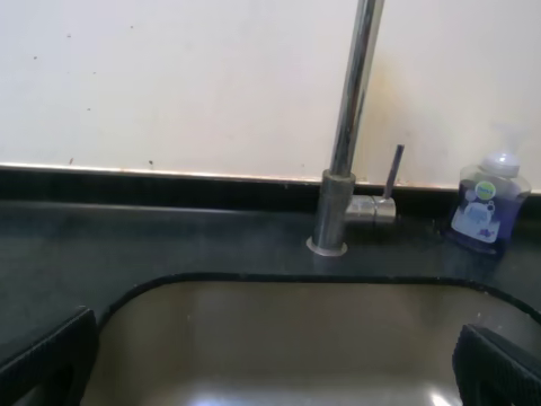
Measured along its longest side, the blue soap bottle at column 494, row 191 is about 125 millimeters.
The blue soap bottle at column 494, row 191 has a depth from the camera of 445 millimeters.
